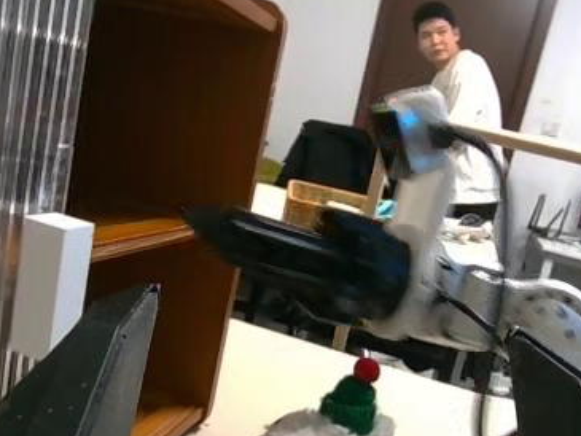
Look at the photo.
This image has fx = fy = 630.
| the spot at pixel (440, 163) depth (from camera) | 338 millimetres |
| the spot at pixel (253, 258) or the spot at pixel (557, 363) in front | the spot at pixel (557, 363) |
| the spot at pixel (432, 269) z-depth | 346 millimetres |
